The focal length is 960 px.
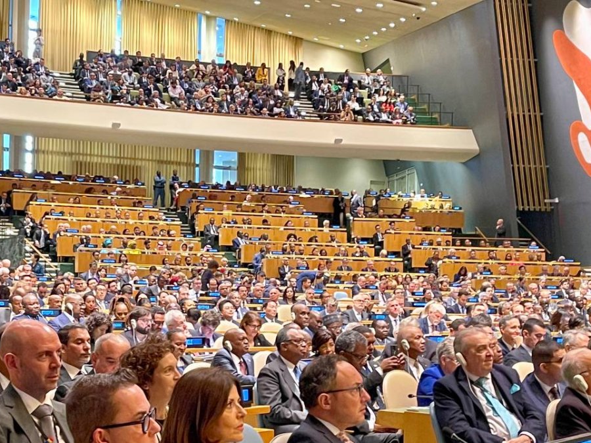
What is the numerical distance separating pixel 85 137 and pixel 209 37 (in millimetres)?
7636

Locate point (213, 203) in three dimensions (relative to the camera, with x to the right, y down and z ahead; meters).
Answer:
(-1.85, -0.42, 21.68)

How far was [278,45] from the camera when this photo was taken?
98.9 feet

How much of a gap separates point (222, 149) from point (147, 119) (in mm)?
2480

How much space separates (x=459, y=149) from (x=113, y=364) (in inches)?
813

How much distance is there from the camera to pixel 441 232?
21827mm

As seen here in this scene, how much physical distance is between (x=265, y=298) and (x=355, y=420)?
34.3ft

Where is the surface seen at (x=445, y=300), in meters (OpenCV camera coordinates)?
(2.25, 1.18, 14.31)

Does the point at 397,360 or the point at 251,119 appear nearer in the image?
the point at 397,360

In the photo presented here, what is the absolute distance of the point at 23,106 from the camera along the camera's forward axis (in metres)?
21.2

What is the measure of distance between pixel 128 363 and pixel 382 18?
76.9 ft

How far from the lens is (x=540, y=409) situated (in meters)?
4.90

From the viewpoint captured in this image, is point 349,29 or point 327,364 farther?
point 349,29

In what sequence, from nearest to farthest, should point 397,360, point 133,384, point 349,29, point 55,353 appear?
point 133,384 < point 55,353 < point 397,360 < point 349,29

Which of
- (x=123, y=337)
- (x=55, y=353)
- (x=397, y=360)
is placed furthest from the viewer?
(x=397, y=360)

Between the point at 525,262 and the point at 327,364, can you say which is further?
the point at 525,262

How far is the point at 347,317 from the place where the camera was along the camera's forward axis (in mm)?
10857

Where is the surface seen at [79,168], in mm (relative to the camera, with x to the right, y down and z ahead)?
(-6018, -1480, 26786)

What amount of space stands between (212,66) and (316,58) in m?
6.06

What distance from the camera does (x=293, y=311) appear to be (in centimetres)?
936

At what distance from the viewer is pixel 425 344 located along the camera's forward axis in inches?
282

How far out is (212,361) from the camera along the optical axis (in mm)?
6513

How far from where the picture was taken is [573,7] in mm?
21998
